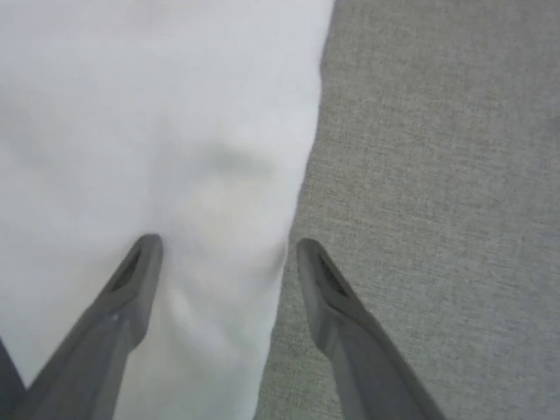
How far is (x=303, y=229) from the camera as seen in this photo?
0.13 m

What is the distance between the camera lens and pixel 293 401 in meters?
0.12

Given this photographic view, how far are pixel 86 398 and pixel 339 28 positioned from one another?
5.69 inches

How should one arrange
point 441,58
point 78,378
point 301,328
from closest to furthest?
point 78,378
point 301,328
point 441,58

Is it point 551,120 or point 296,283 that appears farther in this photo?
point 551,120

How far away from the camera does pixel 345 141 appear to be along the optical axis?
0.440 ft

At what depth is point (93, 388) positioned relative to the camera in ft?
0.20

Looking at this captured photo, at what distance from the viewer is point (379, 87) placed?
0.14m

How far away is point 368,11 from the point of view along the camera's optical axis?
0.14 metres

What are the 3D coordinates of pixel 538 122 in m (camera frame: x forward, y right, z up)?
(0.147, 0.095, 0.032)

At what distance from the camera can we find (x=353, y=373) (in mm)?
72

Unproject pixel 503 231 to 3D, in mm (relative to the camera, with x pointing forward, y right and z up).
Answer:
(138, 78, -8)

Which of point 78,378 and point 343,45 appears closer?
point 78,378

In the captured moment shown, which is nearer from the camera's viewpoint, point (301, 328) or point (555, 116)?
point (301, 328)

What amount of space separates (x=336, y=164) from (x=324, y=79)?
0.03m

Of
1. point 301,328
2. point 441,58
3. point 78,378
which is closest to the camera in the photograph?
point 78,378

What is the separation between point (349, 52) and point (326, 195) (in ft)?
0.18

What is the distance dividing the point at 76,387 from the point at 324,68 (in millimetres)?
128

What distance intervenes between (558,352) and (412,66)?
11.4 cm

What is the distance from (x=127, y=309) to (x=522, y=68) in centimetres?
16.5

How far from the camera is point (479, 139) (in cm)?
14.2

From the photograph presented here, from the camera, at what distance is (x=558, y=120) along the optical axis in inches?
5.84

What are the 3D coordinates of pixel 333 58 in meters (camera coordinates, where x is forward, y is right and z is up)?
(0.138, 0.020, 0.057)
